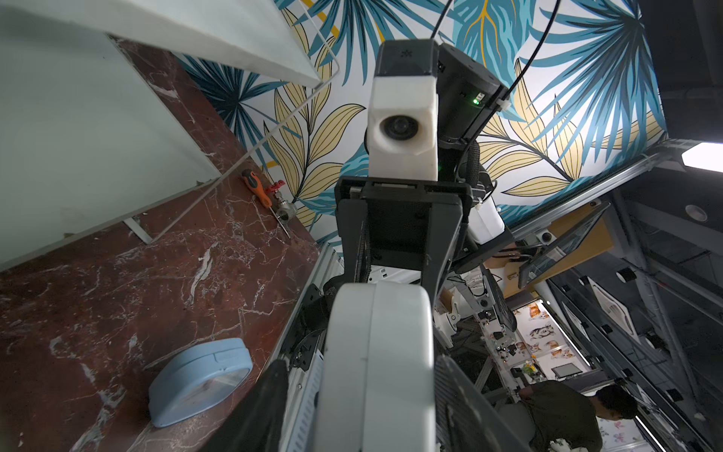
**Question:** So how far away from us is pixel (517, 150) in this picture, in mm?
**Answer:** 688

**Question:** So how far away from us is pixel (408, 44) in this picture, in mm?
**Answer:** 122

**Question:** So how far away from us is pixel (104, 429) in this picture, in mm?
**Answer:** 251

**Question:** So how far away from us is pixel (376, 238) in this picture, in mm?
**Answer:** 202

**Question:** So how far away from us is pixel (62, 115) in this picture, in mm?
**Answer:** 204

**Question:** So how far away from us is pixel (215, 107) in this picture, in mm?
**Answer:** 732

